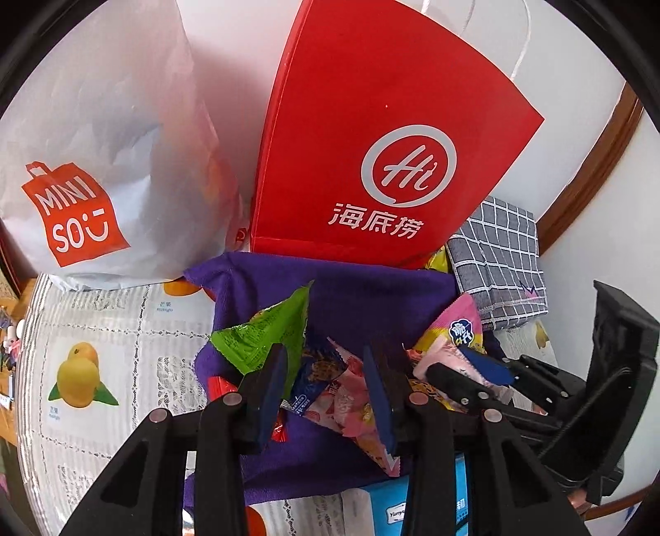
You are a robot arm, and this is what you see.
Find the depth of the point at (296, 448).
About 17.8 cm.
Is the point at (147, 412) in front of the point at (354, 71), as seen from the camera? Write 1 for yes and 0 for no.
0
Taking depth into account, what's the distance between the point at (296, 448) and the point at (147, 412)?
Approximately 13.1 cm.
